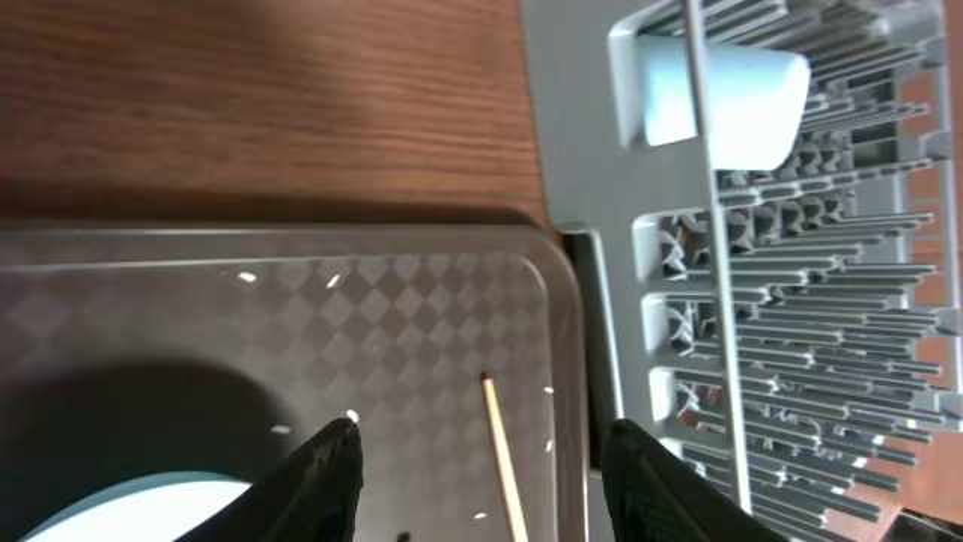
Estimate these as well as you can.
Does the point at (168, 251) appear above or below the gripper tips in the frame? Above
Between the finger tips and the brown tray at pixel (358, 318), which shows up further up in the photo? The brown tray at pixel (358, 318)
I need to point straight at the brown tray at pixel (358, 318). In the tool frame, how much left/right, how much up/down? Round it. Left 6 cm and down 4 cm
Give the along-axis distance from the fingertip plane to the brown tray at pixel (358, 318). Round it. 12 cm
